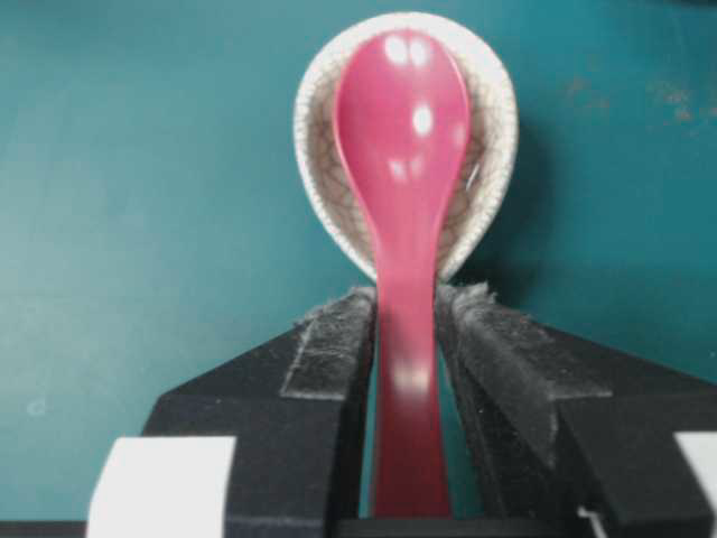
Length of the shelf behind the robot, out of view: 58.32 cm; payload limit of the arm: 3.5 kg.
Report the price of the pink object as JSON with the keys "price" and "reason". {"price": null, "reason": "The photo doesn't show what it cost, so I can't tell."}
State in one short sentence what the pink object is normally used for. It is normally used for scooping up and eating food.
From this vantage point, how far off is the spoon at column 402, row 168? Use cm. roughly 19.2 cm
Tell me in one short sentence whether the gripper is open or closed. The gripper is closed around the handle of an object.
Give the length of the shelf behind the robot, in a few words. 58.32 cm
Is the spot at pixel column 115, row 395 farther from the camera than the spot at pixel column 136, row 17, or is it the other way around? the spot at pixel column 136, row 17
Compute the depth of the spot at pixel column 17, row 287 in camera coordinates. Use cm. roughly 22.0 cm
